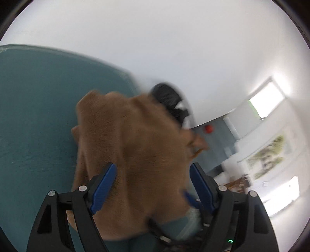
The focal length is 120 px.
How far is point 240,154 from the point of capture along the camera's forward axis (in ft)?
8.265

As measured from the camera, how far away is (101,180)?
0.086 meters

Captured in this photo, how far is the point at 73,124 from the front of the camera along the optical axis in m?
0.199

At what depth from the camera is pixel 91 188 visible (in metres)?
0.074

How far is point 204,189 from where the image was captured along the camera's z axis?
79 millimetres

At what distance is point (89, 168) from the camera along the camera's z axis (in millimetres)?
123

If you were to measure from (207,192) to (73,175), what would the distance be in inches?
7.43

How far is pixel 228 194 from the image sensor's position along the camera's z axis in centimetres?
6.5

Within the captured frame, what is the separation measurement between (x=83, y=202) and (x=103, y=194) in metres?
0.027

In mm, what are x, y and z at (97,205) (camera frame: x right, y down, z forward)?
(-41, 54, 67)

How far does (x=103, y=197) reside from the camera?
81 mm

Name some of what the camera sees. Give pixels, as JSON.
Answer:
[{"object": "fleece", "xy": [131, 139]}]

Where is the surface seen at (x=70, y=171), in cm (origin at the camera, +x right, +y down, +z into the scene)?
(-13.4, 6.4, 15.2)
